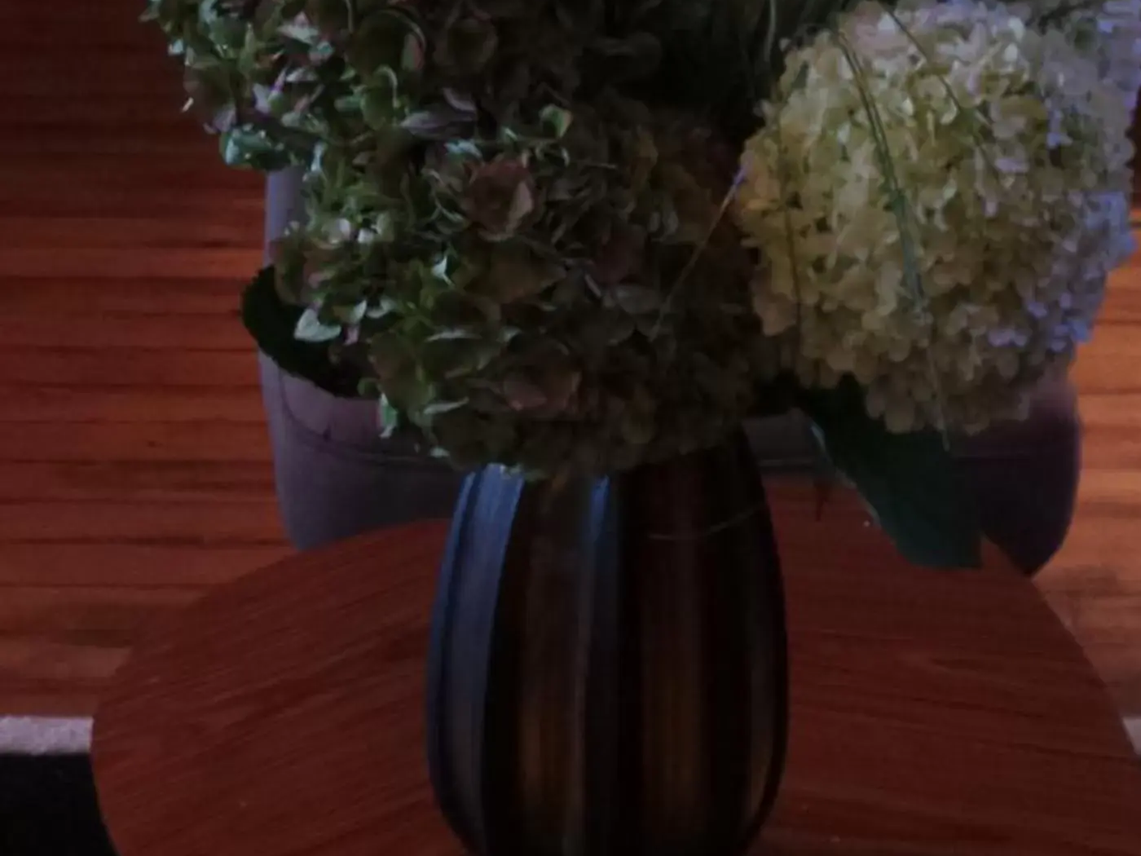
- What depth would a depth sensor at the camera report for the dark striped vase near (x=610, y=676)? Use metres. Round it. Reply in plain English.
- I'd say 2.0 m.
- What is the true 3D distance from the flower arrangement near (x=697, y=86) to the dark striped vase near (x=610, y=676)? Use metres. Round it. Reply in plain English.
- Roughly 0.3 m in a straight line.
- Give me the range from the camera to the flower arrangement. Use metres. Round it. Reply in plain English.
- I'd estimate 2.0 m.
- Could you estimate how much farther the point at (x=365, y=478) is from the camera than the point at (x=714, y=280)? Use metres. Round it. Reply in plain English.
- The gap is 0.8 m.
